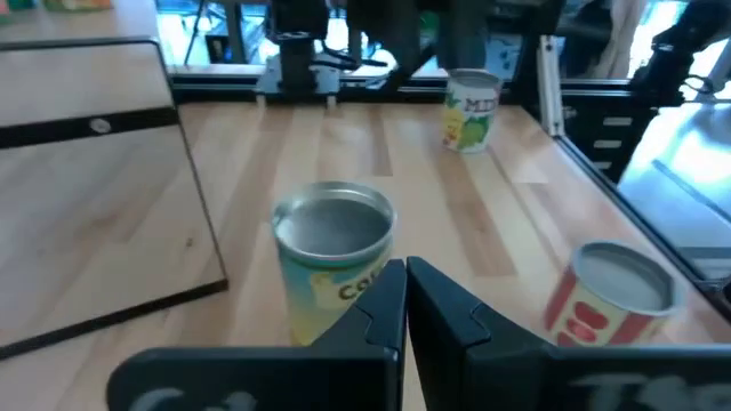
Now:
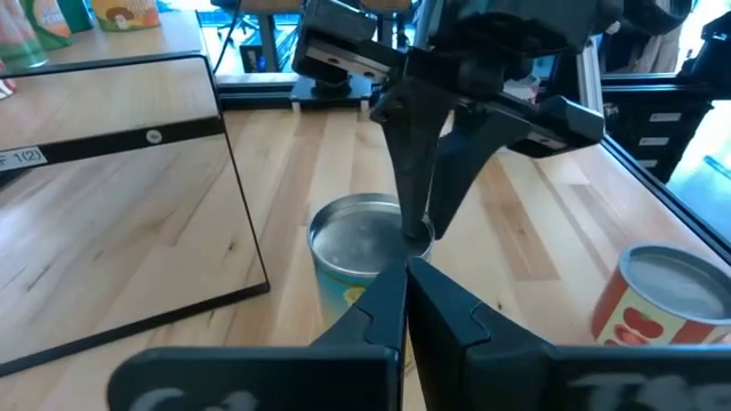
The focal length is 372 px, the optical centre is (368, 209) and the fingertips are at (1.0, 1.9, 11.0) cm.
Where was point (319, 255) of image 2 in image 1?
[285, 241]
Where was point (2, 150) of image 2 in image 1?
out of view
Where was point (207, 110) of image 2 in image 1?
[159, 99]
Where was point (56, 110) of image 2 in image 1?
out of view
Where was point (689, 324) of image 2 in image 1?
[631, 316]
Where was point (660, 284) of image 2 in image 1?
[607, 279]
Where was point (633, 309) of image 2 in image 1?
[583, 303]
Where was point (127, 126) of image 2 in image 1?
[70, 113]
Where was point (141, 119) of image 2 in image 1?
[85, 106]
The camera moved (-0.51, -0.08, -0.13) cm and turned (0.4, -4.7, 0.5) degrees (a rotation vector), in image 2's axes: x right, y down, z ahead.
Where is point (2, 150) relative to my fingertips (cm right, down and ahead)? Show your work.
Same point in image 1: out of view, so can't triangulate
Depth by eye ≈ 17.7 cm
Right of the camera ≈ -17.7 cm
Down from the camera ≈ -2.9 cm
From the fingertips = (right, down, depth) - fingertips = (-17.7, -2.9, 17.7) - (1.0, 1.9, 11.0) = (-18.7, -4.8, 6.7) cm
Between the fingers? no
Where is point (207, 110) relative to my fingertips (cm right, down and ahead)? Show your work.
Same point in image 1: (159, 99)
Lens distortion: small
Corrected for the turn = (159, 99) rotated by (-0.4, 4.7, -0.5) degrees = (197, 108)
Parallax in x = 197 - 207 = -10 px
Pixels from centre = 197 - 368 = -171 px
Depth = (focal length * move right - pixels from centre * move ahead) / parallax = (372 * (-0.51) - (-171) * (-0.13)) / (-10) = (-189.72 - 22.23) / (-10) = -211.95 / (-10) = 21.2 cm
Right of the camera = (x - centre x) * depth / focal length = (207 - 368) * 21.2 / 372 = -9.2 cm
Down from the camera = (y - centre y) * depth / focal length = (110 - 209) * 21.2 / 372 = -5.6 cm
From the fingertips = (right, down, depth) - fingertips = (-9.2, -5.6, 21.2) - (1.0, 1.9, 11.0) = (-10.2, -7.5, 10.2) cm
Between the fingers? no
